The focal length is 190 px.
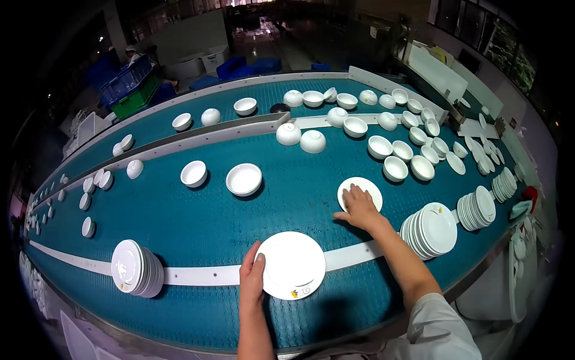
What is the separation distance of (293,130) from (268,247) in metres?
0.454

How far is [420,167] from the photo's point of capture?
0.572 metres

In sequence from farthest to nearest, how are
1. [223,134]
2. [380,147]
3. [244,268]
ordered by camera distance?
[223,134] → [380,147] → [244,268]

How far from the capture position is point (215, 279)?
44.0 cm

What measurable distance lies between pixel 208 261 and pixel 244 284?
20.0 cm

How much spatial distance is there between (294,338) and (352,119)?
0.792 meters

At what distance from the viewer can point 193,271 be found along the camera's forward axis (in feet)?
1.483

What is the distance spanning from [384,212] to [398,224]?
6.4 cm

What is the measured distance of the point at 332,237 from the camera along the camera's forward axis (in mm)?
508

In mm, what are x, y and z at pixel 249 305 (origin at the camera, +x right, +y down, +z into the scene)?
(-77, 234, 310)

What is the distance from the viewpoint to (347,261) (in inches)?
18.34

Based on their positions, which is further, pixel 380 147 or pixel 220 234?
pixel 380 147

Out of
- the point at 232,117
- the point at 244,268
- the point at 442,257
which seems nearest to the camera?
the point at 244,268

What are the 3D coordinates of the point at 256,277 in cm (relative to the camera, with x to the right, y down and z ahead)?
(-6.4, 18.0, 33.5)

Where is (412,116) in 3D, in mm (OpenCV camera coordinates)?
(652, -373, 758)

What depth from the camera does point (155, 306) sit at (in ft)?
1.217

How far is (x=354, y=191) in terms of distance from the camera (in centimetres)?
51.6

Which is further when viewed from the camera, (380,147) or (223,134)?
(223,134)

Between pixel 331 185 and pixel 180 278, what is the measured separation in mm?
566

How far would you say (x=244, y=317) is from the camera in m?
0.300

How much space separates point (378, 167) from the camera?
643 mm

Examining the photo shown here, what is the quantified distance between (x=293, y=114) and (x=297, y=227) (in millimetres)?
511

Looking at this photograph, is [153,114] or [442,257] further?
[153,114]
